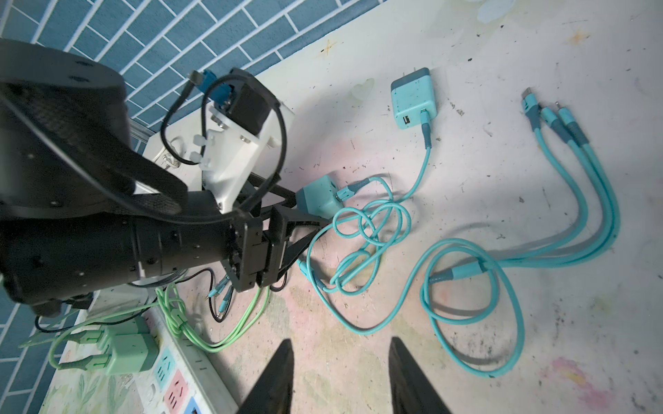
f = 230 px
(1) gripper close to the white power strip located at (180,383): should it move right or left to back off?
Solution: Right
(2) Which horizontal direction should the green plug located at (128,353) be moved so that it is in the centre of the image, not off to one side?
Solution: Right
